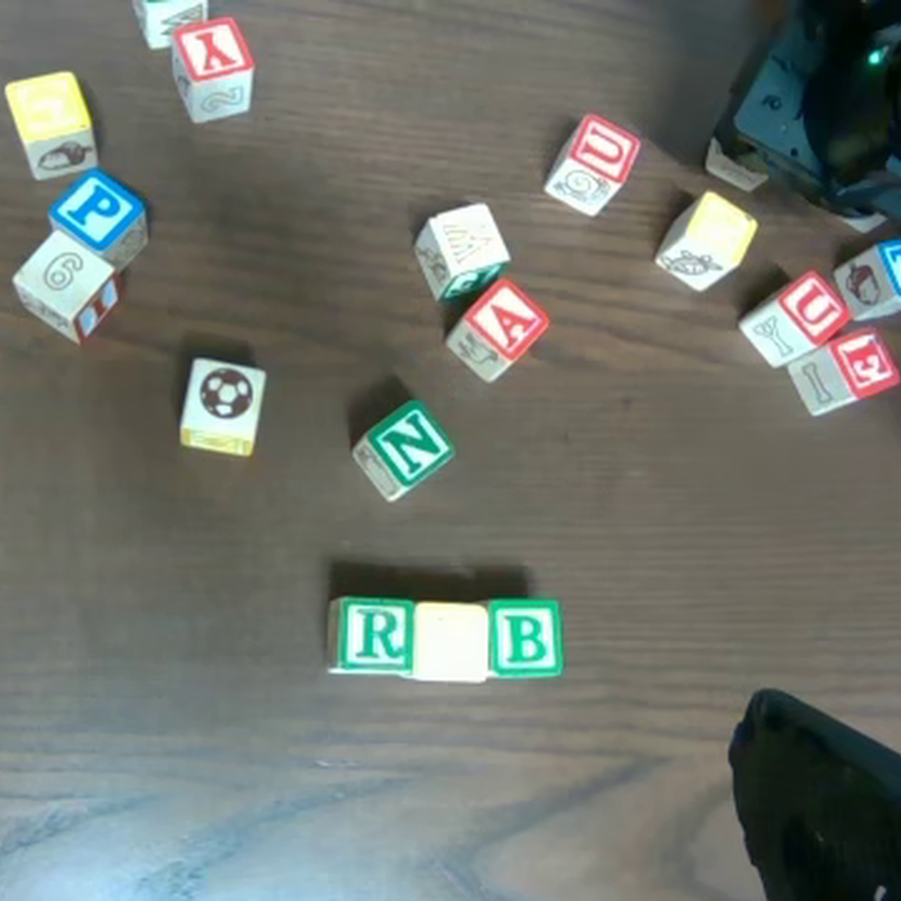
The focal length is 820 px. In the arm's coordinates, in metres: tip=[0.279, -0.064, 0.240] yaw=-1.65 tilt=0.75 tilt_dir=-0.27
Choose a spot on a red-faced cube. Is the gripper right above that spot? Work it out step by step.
Red-faced cube: pixel (596, 158)
Where the gripper would land: (220, 696)
Error right in the picture ≈ 0.164 m
Error up in the picture ≈ 0.248 m
Picture right, in the arm's axes = (cos(yaw), sin(yaw)) = (cos(-1.65), sin(-1.65)) = (-0.079, -0.997)
Picture up, in the arm's axes = (-sin(yaw), cos(yaw)) = (0.997, -0.079)
Move = error right × picture right + error up × picture up = 0.164 × (-0.079, -0.997) + 0.248 × (0.997, -0.079) = (0.234, -0.183) m
Goal = tip + move = (0.279, -0.064) + (0.234, -0.183) = (0.513, -0.247) m
Length of the move = √(0.234² + (-0.183)²) = 0.297 m
Lined up (within 0.02 m)? 0.297 ≥ 0.02, so no
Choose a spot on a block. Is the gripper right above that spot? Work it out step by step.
Block: pixel (46, 98)
Where the gripper would land: (220, 696)
Error right in the picture ≈ -0.089 m
Error up in the picture ≈ 0.245 m
Picture right, in the arm's axes = (cos(yaw), sin(yaw)) = (cos(-1.65), sin(-1.65)) = (-0.079, -0.997)
Picture up, in the arm's axes = (-sin(yaw), cos(yaw)) = (0.997, -0.079)
Move = error right × picture right + error up × picture up = -0.089 × (-0.079, -0.997) + 0.245 × (0.997, -0.079) = (0.251, 0.069) m
Goal = tip + move = (0.279, -0.064) + (0.251, 0.069) = (0.530, 0.005) m
Length of the move = √(0.251² + 0.069²) = 0.260 m
Lined up (within 0.02 m)? 0.260 ≥ 0.02, so no
